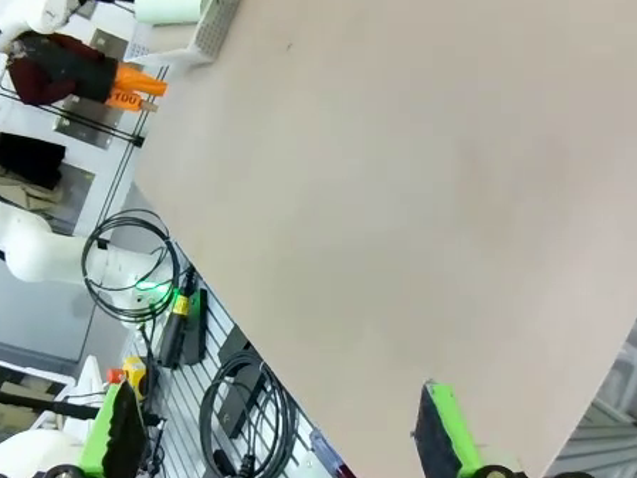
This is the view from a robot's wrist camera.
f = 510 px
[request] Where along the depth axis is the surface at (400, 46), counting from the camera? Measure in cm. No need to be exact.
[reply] 52 centimetres
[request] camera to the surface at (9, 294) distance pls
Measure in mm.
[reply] 4035 millimetres
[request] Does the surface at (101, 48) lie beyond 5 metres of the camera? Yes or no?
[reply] no
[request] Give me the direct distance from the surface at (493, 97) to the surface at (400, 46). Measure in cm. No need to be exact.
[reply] 15 centimetres
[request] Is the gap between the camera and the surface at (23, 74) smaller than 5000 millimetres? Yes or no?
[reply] yes
